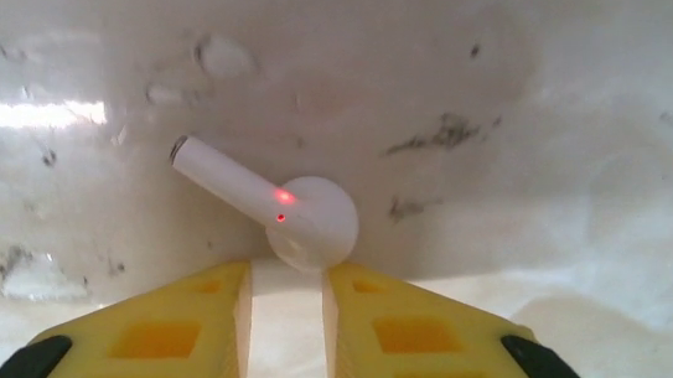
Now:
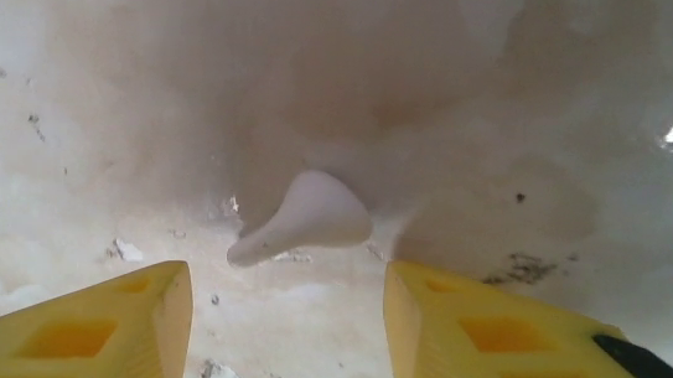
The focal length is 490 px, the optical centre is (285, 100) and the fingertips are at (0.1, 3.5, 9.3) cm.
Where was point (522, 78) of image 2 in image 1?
out of view
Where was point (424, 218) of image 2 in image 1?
[373, 64]
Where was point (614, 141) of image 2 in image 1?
out of view
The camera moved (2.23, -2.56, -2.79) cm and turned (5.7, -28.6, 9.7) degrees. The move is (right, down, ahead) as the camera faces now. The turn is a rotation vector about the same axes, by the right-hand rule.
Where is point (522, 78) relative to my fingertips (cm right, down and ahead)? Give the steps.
In image 1: out of view, so can't triangulate
Depth ≈ 7.5 cm
Right of the camera = (x - centre x) * depth / focal length = (522 - 285) * 7.5 / 490 = 3.6 cm
Down from the camera = (y - centre y) * depth / focal length = (78 - 100) * 7.5 / 490 = -0.3 cm
Offset = (right, down, depth) - fingertips = (3.6, -0.3, 7.5) - (0.1, 3.5, 9.3) = (3.5, -3.8, -1.8) cm
Would closing now pinch that exact spot? no
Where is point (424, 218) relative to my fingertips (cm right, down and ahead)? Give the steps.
In image 1: (373, 64)
Lens distortion: small
Without the rotation = (373, 64) rotated by (-5.7, 28.6, -9.7) degrees = (670, 68)
Disparity in x = 670 - 424 = 246 px
Pixels from centre = 670 - 285 = 385 px
Depth = (focal length * move right - pixels from centre * move ahead) / disparity = (490 * 2.23 - 385 * (-2.79)) / 246 = (1092.7 - (-1074.15)) / 246 = 2166.85 / 246 = 8.8 cm
Right of the camera = (x - centre x) * depth / focal length = (424 - 285) * 8.8 / 490 = 2.5 cm
Down from the camera = (y - centre y) * depth / focal length = (218 - 100) * 8.8 / 490 = 2.1 cm
Offset = (right, down, depth) - fingertips = (2.5, 2.1, 8.8) - (0.1, 3.5, 9.3) = (2.4, -1.4, -0.5) cm
Would closing now pinch that exact spot? maybe
